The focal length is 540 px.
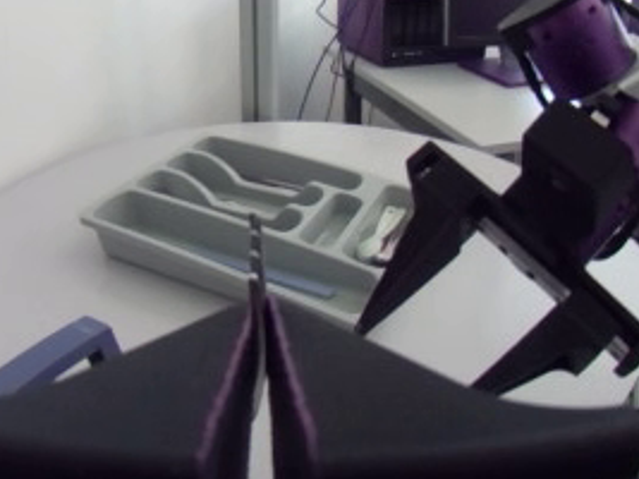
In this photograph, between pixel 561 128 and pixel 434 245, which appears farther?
pixel 434 245

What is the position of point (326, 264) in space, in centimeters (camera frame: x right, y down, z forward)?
(0.8, 2.7, 58.4)

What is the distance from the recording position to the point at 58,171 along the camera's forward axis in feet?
2.670

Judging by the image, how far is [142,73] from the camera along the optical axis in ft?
3.328

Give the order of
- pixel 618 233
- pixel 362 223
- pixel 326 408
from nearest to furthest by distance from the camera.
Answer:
pixel 326 408, pixel 618 233, pixel 362 223

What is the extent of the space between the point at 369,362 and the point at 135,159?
85.9 cm

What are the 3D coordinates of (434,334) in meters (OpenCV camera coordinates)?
(0.117, 0.096, 0.538)

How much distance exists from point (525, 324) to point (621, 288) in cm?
16.4

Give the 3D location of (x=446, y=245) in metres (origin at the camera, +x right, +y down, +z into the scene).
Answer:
(0.064, 0.004, 0.269)

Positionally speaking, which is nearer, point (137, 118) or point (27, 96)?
point (27, 96)

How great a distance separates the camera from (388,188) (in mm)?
723

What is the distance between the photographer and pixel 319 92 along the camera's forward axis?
175.3 centimetres

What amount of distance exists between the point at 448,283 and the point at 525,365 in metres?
0.376

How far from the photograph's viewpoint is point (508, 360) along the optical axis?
0.235 m

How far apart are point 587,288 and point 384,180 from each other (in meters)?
0.503

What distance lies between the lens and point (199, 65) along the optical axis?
1.188m

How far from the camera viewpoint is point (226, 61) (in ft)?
4.223

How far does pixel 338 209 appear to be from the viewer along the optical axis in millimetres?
693

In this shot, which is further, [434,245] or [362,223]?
[362,223]

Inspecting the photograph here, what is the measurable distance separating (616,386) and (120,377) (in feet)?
1.744

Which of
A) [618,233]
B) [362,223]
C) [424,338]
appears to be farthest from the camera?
[362,223]

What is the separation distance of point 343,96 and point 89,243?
1.245 metres

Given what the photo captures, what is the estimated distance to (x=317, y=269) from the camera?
1.942ft
